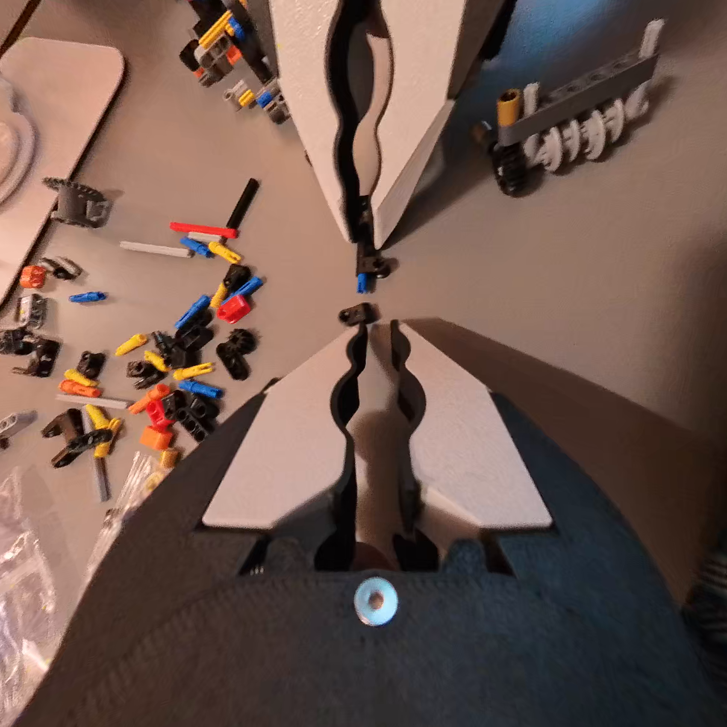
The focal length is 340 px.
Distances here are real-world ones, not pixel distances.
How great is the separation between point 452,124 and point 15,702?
0.358 metres

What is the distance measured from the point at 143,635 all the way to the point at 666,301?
0.561 ft

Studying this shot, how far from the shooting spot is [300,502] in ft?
0.221

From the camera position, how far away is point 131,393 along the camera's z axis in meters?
0.198

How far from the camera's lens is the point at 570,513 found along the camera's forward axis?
0.206 feet

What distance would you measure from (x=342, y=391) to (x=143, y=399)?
0.141m

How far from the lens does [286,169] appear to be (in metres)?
0.193

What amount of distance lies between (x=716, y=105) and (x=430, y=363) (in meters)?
0.156

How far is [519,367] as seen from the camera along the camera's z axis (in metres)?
0.134

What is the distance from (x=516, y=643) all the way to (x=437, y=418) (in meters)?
0.047

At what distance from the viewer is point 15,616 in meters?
0.184

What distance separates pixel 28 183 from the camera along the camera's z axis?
0.871 ft

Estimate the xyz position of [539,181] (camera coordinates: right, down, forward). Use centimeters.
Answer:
(7.7, -7.9, 14.5)

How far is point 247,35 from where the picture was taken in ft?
0.653

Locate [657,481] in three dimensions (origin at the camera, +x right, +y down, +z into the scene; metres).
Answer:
(0.101, 0.041, 0.113)

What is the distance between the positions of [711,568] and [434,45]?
0.177 metres

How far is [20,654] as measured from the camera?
18.3 centimetres

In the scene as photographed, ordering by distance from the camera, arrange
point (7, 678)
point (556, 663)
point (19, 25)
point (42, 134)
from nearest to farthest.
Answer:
point (556, 663) → point (7, 678) → point (42, 134) → point (19, 25)

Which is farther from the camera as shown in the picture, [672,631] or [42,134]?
[42,134]

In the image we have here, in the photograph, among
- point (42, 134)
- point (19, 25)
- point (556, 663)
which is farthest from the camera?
point (19, 25)

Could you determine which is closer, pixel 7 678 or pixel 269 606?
pixel 269 606

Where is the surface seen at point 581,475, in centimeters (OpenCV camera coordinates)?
(4.6, 2.4, 7.0)

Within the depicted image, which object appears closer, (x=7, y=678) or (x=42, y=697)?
(x=42, y=697)
